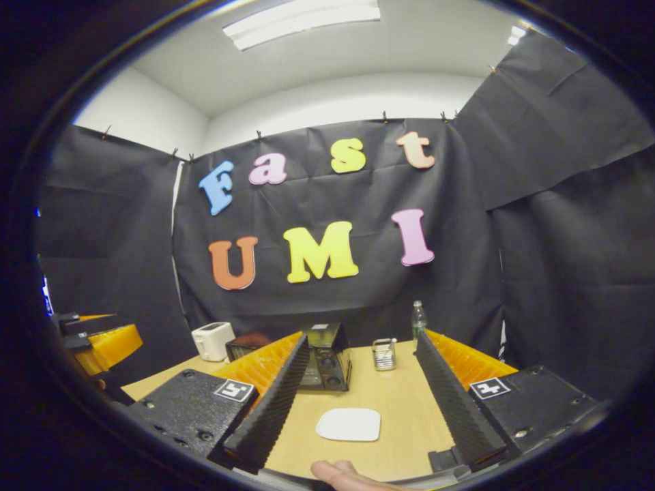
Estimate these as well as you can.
Estimate how far from the lens point (341,157) is. No need to be exact.
120 cm.
Can you tell how much farther the camera is from point (230,106) than from point (428,408)? No need to be exact.
160 cm.
Camera distance of point (413,264)? No need to be exact.
100 cm.
